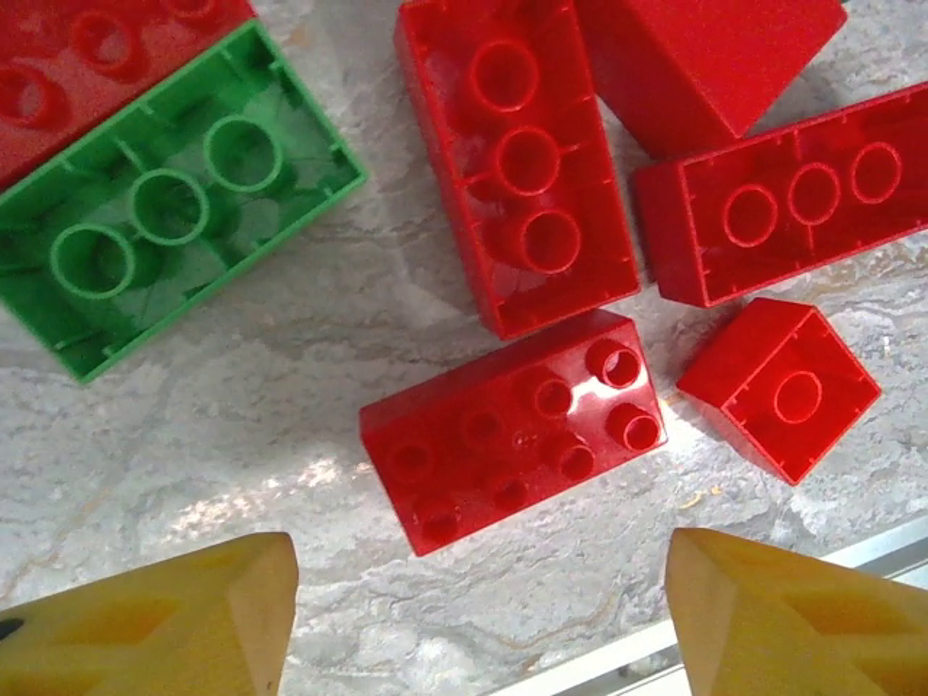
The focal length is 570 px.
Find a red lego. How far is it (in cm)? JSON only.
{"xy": [485, 441], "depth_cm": 12.0}
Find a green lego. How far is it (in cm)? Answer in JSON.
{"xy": [213, 167], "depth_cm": 9.9}
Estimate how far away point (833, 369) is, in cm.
13.7
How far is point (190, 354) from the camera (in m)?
0.124
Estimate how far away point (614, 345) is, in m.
0.121
